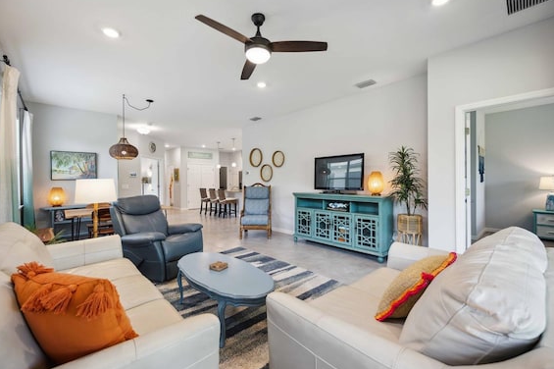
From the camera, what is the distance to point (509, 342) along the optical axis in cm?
68

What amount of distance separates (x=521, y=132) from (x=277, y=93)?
487 centimetres

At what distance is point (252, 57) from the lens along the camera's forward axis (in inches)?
87.7

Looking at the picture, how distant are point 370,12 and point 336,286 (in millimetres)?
2736

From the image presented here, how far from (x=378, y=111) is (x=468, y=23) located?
1779 millimetres

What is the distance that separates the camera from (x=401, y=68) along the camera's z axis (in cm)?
338

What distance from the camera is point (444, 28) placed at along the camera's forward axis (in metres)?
2.49

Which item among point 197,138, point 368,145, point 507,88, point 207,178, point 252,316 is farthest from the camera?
point 207,178

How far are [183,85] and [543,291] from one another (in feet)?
14.0

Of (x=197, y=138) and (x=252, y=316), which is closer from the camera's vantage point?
(x=252, y=316)

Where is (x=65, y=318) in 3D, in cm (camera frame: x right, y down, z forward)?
(-69, 44, 81)

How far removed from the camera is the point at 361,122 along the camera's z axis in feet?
14.3

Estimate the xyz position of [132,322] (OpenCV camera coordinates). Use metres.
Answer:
(-0.76, 0.72, 1.31)

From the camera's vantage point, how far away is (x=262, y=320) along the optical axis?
6.78ft

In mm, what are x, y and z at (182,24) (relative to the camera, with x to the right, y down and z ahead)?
(-903, -1535, 2329)

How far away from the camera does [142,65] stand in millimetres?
3141

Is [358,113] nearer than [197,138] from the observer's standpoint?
Yes

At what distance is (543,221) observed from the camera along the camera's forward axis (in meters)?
4.50

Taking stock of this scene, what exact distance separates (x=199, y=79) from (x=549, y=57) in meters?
3.94

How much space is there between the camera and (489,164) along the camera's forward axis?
17.5 ft

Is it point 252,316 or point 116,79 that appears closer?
point 252,316

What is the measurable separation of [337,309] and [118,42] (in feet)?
10.7

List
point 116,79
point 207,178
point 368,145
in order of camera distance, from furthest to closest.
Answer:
1. point 207,178
2. point 368,145
3. point 116,79
